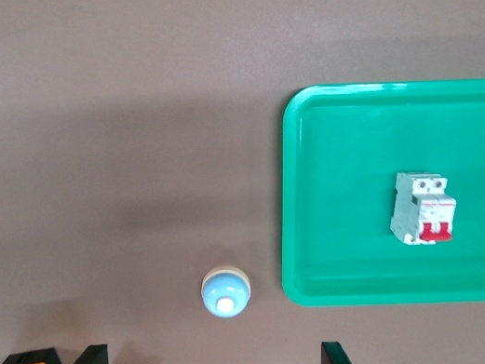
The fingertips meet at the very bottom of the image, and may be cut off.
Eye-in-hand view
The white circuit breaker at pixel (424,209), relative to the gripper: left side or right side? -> Right.
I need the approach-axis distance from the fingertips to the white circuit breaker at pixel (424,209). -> Approx. 212 millimeters.
